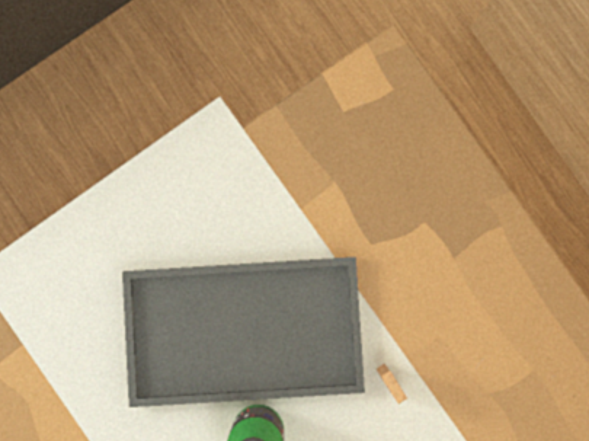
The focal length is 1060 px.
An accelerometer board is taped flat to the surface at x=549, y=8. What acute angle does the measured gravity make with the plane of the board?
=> 0 degrees
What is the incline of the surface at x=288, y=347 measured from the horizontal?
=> 0 degrees
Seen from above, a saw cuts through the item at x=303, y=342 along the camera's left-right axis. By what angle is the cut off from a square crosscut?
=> 90 degrees
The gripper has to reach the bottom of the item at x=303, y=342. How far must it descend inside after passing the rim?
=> 1.2 centimeters
